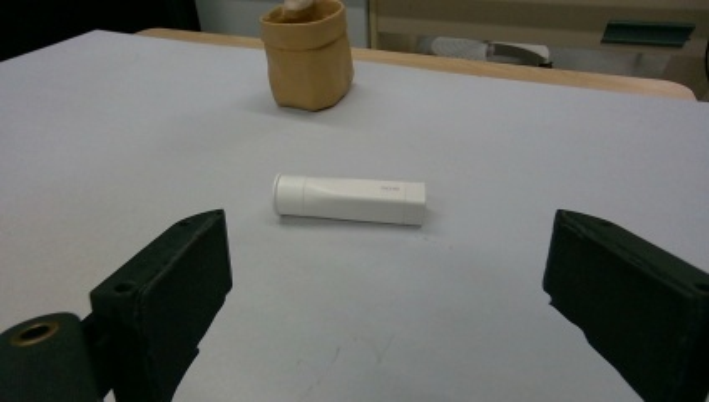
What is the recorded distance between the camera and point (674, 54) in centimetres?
110.0

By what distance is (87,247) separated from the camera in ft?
0.71

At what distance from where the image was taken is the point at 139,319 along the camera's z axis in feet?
0.20

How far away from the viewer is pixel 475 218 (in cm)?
21.4

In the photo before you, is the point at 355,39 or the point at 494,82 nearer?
the point at 494,82

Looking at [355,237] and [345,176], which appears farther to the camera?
[345,176]

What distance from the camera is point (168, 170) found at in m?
0.27

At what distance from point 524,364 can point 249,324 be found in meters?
0.12

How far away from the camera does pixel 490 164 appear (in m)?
0.25

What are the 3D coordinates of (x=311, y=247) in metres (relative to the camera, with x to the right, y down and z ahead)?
(-0.024, 0.026, 0.205)

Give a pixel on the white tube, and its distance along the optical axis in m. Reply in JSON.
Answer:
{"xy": [350, 200], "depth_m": 0.209}

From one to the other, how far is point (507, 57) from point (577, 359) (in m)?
1.97

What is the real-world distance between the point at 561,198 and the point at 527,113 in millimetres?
113

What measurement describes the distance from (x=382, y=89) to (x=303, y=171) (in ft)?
0.48

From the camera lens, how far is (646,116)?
0.29 m

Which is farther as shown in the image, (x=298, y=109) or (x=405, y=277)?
(x=298, y=109)

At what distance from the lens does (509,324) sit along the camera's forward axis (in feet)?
0.53

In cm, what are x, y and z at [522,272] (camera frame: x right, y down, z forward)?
(8.5, 3.6, 18.3)
